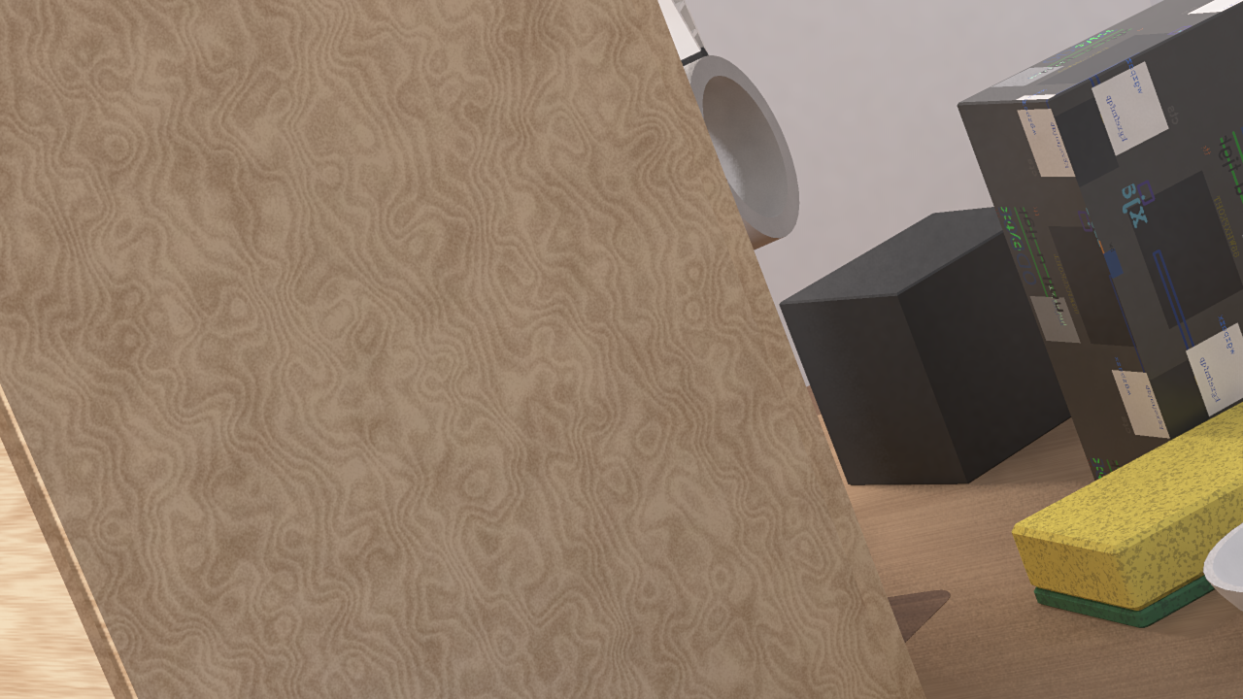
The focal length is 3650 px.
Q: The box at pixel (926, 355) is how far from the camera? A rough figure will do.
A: Roughly 55 inches.
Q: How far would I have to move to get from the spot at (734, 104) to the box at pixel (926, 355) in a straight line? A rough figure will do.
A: Roughly 18 inches.
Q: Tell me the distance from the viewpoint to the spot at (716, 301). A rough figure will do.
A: Roughly 44 inches.
